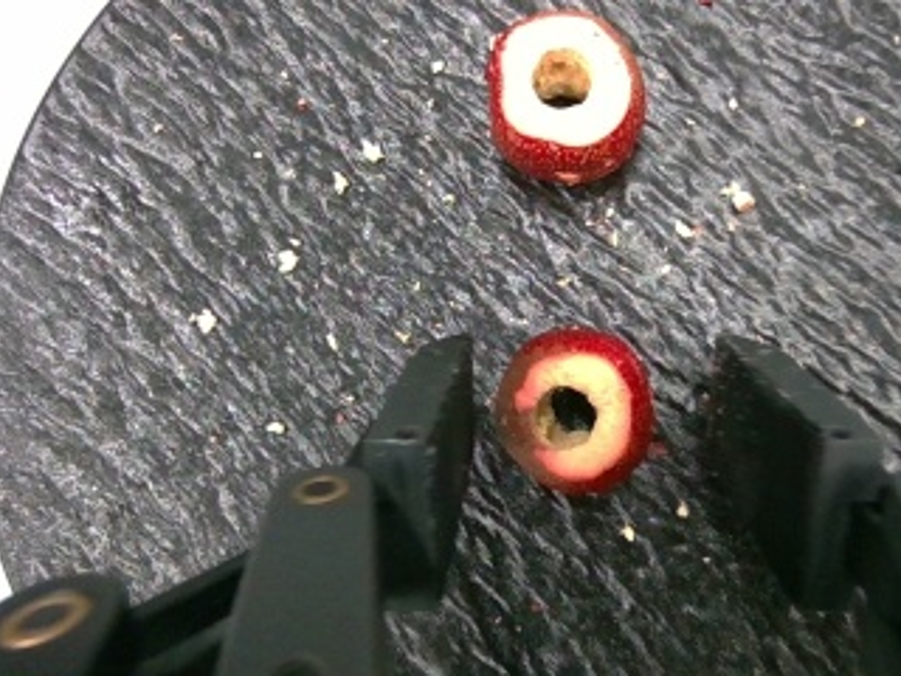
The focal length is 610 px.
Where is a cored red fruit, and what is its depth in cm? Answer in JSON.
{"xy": [575, 395], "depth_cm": 10.8}
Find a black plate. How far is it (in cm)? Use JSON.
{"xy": [891, 139], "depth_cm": 11.2}
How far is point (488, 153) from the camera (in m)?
0.128
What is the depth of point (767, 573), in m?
0.111
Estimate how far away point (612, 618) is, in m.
0.113
